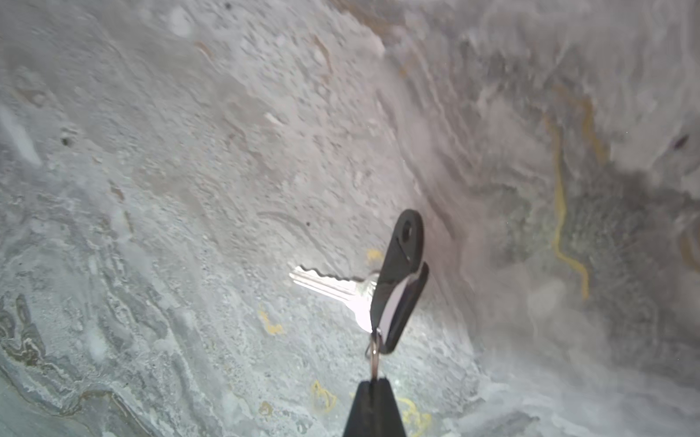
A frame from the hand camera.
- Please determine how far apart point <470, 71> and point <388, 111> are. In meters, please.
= 0.030
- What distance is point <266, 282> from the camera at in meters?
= 0.141
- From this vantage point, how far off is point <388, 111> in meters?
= 0.111
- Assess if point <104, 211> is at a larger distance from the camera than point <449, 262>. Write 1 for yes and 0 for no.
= 1
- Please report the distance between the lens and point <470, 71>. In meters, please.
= 0.101
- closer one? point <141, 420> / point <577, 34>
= point <577, 34>
